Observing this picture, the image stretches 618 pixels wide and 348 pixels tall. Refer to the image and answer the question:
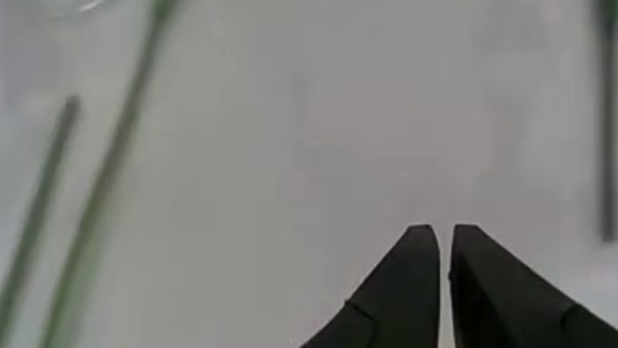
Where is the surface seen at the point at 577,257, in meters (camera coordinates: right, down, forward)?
(0.086, 0.027, 0.184)

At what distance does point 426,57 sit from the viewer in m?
0.24

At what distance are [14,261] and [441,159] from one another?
0.539 ft

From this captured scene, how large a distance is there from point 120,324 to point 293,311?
0.06 meters

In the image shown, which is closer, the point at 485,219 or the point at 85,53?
the point at 485,219

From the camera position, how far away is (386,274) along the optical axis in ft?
0.27

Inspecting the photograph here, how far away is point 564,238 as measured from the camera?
0.617 ft

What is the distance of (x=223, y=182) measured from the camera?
237mm

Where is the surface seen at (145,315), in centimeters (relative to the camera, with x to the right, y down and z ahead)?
(-5.5, 4.8, 21.6)

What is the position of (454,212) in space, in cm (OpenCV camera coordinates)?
(5.0, 1.3, 20.4)

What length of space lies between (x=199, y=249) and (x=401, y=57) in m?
0.11

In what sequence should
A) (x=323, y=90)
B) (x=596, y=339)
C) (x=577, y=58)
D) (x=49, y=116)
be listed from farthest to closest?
(x=49, y=116)
(x=323, y=90)
(x=577, y=58)
(x=596, y=339)

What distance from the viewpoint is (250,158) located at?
0.24 meters

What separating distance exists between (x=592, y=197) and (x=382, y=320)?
0.496 feet

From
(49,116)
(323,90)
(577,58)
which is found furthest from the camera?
(49,116)

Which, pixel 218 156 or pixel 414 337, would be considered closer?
pixel 414 337

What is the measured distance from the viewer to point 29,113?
0.936 ft

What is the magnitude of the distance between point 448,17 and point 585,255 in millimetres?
118

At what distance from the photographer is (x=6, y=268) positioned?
0.24 metres

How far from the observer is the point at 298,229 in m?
0.22

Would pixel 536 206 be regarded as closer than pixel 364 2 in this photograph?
Yes

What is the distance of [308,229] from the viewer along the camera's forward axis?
0.22 m

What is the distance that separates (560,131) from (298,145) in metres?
0.10
